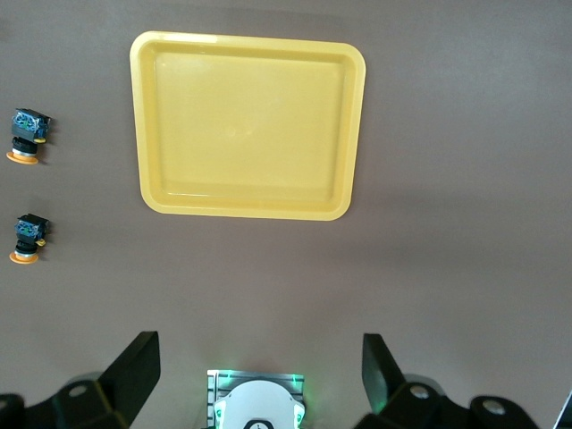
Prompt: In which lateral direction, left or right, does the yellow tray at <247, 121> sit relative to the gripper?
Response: left

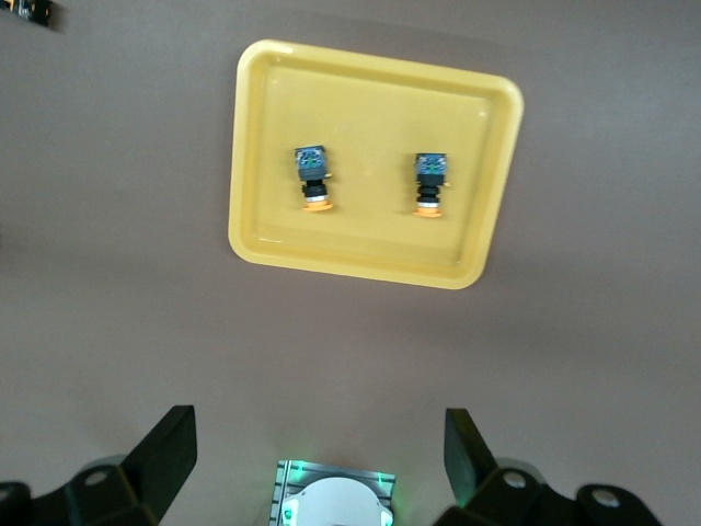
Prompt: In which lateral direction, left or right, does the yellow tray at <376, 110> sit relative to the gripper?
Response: right

